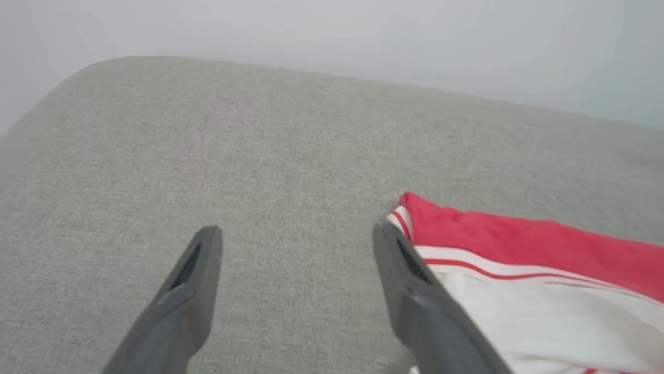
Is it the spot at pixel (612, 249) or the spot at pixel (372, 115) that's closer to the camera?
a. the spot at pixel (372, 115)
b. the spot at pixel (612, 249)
b
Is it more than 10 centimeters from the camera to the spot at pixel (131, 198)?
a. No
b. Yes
b
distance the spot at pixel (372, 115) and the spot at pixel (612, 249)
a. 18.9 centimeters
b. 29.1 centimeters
a
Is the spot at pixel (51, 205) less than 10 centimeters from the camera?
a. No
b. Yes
a
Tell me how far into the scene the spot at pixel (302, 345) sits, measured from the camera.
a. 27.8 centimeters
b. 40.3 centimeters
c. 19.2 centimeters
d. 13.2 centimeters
c
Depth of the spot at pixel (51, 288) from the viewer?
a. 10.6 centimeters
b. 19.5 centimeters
b
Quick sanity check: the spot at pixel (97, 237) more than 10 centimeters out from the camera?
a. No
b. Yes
b
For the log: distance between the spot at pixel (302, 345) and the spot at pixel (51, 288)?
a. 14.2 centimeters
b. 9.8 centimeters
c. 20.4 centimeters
a
